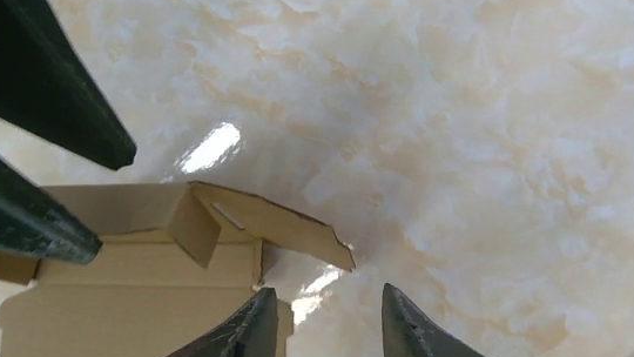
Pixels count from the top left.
Input: How far does the hand need to go straight ahead to be even with the box at (191, 242)?
Output: 2.2 cm
Input: How far is the box at (191, 242) laterally from where the fingertips are?
Options: 4.9 cm to the right | 4.9 cm to the left
Output: 4.9 cm to the left
